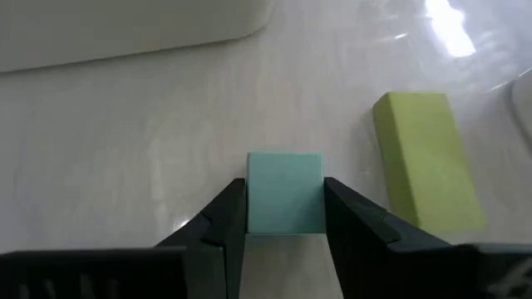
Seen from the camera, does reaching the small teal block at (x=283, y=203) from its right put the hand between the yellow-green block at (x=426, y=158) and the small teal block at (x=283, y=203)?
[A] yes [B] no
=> [A]
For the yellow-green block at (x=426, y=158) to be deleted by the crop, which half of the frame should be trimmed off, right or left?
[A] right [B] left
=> [A]
